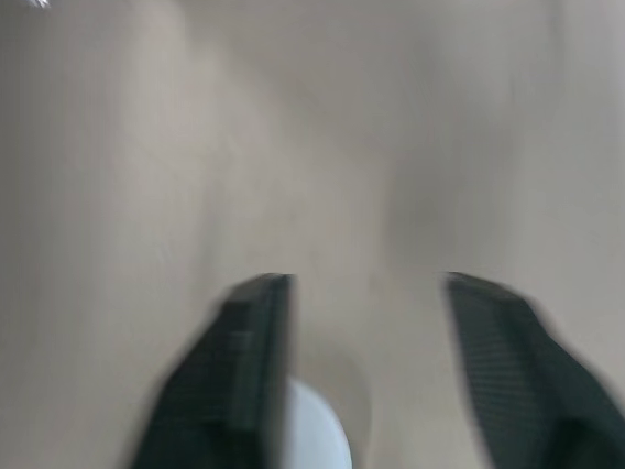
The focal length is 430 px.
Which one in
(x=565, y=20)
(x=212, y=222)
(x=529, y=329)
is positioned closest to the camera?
(x=529, y=329)

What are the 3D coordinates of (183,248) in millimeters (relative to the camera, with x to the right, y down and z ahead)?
(-50, 5, 167)

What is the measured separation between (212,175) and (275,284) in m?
0.10

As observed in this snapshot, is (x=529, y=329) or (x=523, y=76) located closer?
(x=529, y=329)

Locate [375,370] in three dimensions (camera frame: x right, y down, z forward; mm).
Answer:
(24, 52, 163)

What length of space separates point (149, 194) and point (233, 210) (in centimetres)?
3.3

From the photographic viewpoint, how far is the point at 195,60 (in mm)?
186

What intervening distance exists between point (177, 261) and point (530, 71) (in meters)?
0.19

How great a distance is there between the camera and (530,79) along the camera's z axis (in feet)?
0.70

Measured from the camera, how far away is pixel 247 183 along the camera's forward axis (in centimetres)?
17.7

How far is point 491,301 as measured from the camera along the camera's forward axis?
7.8cm

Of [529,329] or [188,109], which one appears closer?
[529,329]

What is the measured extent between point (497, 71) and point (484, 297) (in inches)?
6.69

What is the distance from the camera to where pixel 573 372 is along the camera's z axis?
2.42 inches

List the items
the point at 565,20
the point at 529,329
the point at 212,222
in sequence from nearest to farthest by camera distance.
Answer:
1. the point at 529,329
2. the point at 212,222
3. the point at 565,20

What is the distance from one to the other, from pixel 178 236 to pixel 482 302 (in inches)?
4.80

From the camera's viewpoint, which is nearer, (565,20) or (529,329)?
(529,329)

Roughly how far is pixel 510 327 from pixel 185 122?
0.15m

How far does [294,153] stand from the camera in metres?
0.18

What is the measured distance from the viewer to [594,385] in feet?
0.20

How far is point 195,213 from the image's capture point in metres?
0.17

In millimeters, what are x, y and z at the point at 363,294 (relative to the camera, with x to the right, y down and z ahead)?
(20, 24, 170)

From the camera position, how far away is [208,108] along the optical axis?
0.597ft
